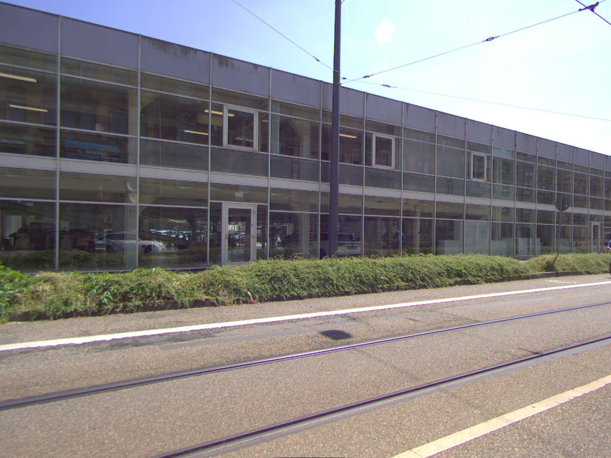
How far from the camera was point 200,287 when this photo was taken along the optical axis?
7.96 metres

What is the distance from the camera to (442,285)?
34.7 ft

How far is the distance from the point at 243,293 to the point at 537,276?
431 inches

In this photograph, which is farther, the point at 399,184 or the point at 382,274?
the point at 399,184

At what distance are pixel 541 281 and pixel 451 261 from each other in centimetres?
287

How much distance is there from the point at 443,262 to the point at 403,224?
8400mm

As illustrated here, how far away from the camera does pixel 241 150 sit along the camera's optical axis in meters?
13.3

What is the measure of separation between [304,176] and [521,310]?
930 cm

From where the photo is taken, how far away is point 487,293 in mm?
9241

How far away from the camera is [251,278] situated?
27.4 feet

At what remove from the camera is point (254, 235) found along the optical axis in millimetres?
13530

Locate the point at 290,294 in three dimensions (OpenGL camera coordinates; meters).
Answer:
(-0.35, -1.44, -8.59)

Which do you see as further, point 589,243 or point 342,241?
point 589,243

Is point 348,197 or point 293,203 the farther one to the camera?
point 348,197

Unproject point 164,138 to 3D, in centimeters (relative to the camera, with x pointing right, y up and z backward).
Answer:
(-443, 272, -1194)

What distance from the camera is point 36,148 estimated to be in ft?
35.7

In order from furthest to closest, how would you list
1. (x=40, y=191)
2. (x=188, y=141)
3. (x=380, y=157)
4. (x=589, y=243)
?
1. (x=589, y=243)
2. (x=380, y=157)
3. (x=40, y=191)
4. (x=188, y=141)

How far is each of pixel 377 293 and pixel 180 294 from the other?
4.54m

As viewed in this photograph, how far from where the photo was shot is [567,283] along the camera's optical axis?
36.8ft

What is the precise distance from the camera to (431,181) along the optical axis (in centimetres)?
1789

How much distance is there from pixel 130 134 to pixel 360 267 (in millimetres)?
8670

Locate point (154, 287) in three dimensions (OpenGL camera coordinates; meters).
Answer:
(-2.97, -1.11, -7.43)

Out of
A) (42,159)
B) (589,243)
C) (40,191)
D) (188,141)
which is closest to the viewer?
(42,159)
